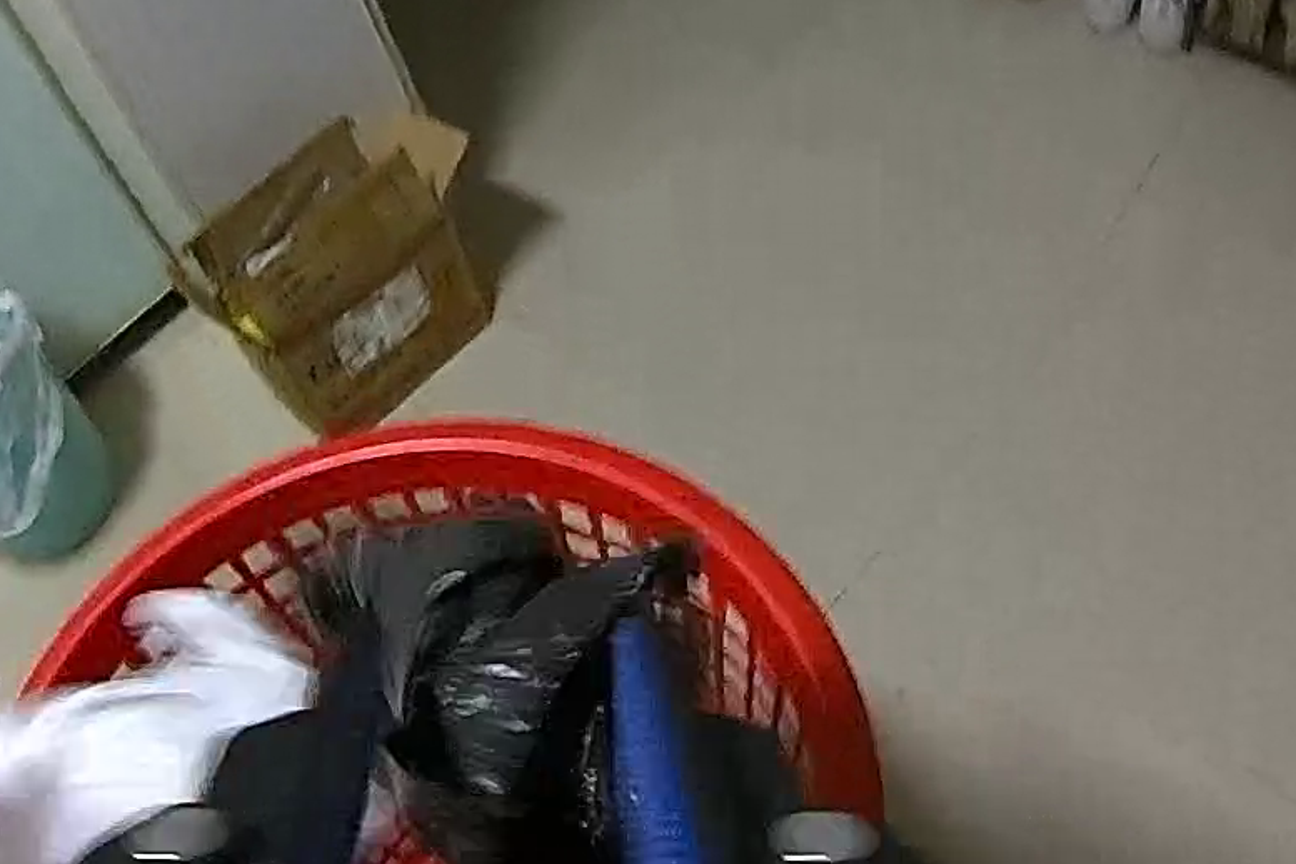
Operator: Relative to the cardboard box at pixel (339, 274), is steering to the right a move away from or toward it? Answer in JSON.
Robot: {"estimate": "away from"}
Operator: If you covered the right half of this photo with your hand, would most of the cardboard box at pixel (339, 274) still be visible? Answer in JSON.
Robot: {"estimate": "yes"}
